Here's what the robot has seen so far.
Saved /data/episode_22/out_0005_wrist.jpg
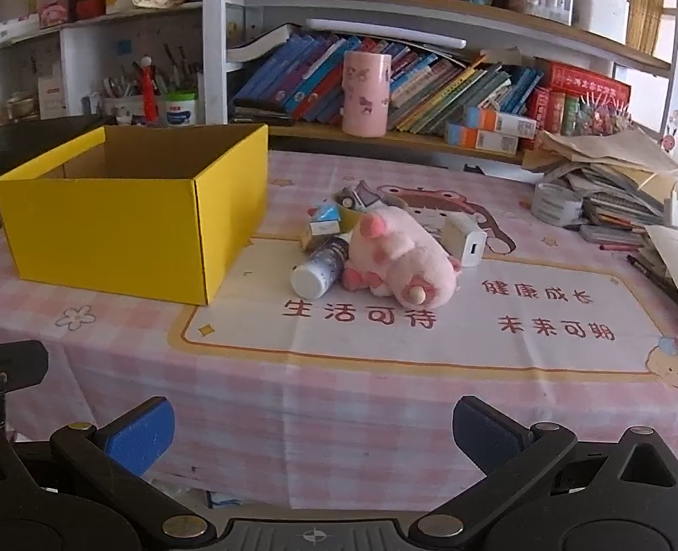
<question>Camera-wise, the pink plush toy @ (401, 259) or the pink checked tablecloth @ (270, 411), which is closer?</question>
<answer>The pink checked tablecloth.</answer>
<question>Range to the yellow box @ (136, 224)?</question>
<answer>32.7 centimetres.</answer>
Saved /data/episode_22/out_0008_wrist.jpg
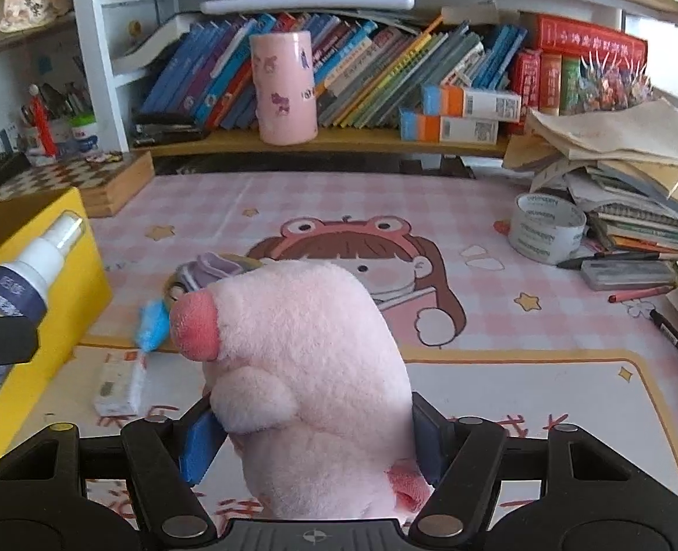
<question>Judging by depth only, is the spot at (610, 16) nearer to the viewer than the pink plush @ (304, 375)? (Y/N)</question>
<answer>N.</answer>
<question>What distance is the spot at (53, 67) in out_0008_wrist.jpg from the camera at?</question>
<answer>79.8 centimetres.</answer>
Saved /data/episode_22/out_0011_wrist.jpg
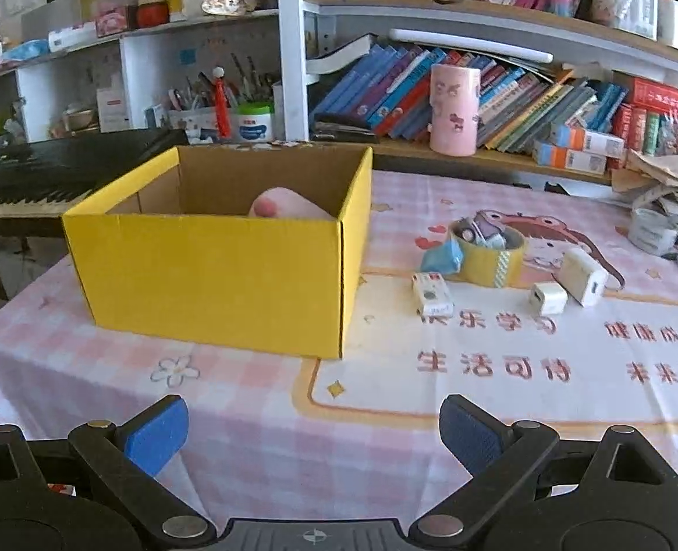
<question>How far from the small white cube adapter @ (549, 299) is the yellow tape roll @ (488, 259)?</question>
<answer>7.5 centimetres.</answer>
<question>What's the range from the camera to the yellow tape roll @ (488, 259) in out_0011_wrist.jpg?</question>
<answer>41.9 centimetres.</answer>
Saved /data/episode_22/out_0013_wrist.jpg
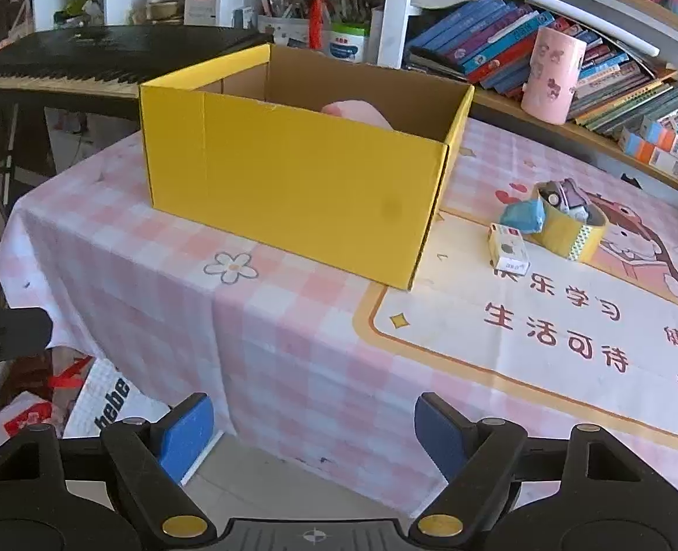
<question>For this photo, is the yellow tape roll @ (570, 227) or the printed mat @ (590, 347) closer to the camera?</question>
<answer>The printed mat.</answer>
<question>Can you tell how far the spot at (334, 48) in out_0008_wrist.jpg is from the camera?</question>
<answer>58.1 centimetres.</answer>
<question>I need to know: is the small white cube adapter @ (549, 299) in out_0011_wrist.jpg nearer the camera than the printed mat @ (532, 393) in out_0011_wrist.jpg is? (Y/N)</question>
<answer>N.</answer>
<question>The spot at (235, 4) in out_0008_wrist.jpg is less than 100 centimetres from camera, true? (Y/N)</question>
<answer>Y.</answer>
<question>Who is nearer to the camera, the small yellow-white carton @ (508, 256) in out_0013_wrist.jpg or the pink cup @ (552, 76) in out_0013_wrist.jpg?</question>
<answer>The small yellow-white carton.</answer>
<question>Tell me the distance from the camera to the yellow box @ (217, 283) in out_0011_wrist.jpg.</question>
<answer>31.1 centimetres.</answer>
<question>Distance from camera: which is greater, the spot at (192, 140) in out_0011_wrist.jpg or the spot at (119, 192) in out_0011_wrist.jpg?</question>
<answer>The spot at (192, 140) in out_0011_wrist.jpg.</answer>
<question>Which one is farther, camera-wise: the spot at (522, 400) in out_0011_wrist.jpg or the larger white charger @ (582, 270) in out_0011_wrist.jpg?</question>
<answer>The larger white charger @ (582, 270) in out_0011_wrist.jpg.</answer>
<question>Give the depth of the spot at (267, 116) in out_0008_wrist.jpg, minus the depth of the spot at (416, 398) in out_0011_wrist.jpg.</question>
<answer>27.5 centimetres.</answer>
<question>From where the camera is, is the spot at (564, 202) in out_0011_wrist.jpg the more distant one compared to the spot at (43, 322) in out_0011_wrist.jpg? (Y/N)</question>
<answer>Y.</answer>
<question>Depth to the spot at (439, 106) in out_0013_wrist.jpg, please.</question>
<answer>41.6 centimetres.</answer>
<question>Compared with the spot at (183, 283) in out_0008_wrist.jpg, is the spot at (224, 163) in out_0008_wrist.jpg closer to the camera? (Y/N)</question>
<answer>N.</answer>
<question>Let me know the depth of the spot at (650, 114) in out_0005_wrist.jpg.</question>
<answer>73.7 centimetres.</answer>
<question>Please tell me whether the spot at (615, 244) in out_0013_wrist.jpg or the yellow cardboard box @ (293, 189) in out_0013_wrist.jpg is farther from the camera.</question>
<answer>The spot at (615, 244) in out_0013_wrist.jpg.</answer>
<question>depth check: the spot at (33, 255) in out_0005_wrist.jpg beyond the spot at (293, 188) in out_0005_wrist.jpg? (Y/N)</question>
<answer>N.</answer>
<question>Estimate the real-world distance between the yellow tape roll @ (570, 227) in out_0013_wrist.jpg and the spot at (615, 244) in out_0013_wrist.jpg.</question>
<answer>12.3 centimetres.</answer>
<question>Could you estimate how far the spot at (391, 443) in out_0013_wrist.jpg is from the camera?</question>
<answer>29.6 centimetres.</answer>
